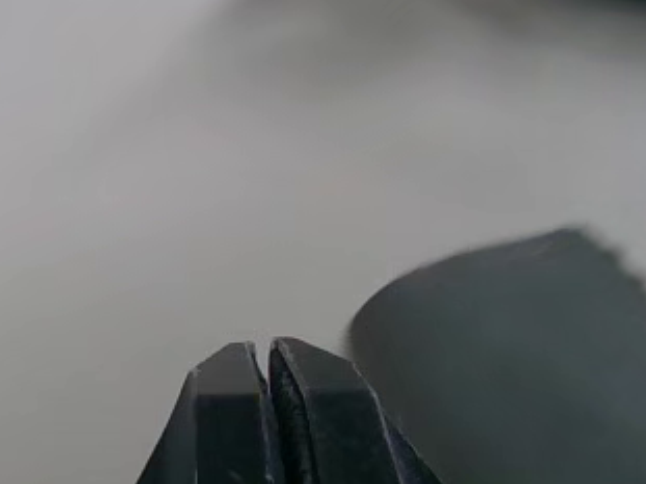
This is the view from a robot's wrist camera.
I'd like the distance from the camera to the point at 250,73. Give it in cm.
Roughly 30.1 cm.
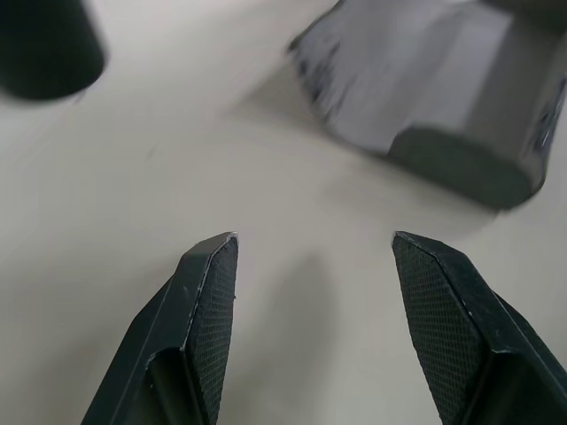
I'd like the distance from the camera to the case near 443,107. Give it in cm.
Roughly 17.3 cm.
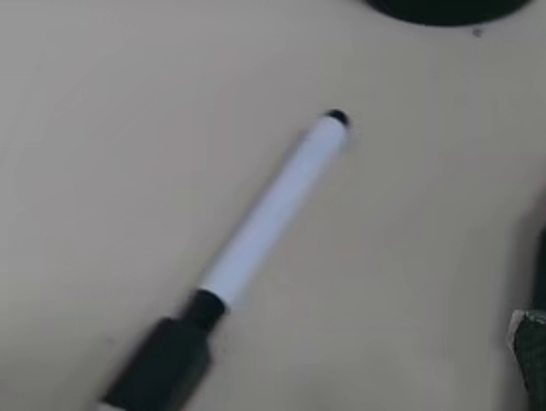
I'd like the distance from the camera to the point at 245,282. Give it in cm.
Roughly 17.7 cm.
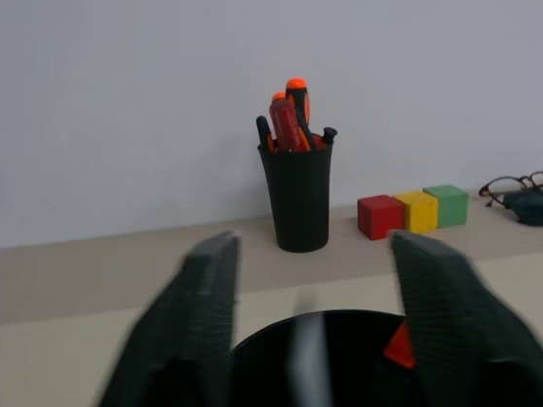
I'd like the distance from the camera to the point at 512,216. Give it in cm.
Roughly 48.2 cm.
